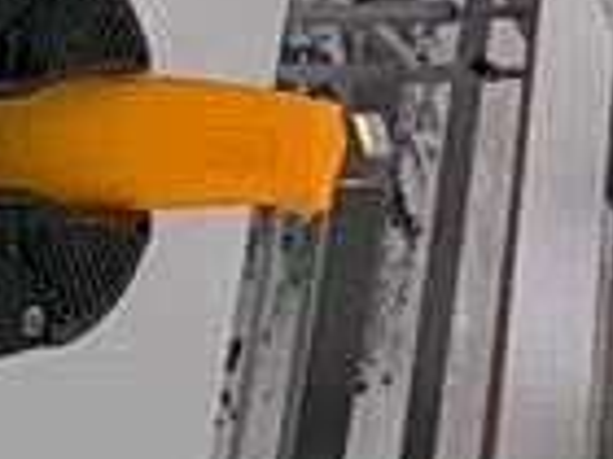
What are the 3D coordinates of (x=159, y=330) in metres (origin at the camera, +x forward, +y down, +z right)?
(0.518, 0.051, -0.074)

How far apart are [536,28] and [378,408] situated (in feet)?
5.642

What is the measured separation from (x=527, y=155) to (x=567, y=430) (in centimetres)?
50.1

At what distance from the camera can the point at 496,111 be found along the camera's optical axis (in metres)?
3.692

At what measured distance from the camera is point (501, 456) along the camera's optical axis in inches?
45.21

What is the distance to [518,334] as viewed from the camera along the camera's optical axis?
1193 mm

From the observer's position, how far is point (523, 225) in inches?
47.46

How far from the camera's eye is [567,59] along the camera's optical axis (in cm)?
138.7

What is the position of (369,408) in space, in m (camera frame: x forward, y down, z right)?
(2.705, 0.495, 0.185)

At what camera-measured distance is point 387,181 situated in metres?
2.638

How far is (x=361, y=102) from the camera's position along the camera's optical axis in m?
2.546

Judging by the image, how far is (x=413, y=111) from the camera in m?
2.884

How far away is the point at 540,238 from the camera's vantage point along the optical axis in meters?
1.278

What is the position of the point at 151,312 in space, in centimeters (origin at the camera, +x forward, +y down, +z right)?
(51.2, 4.2, -7.7)
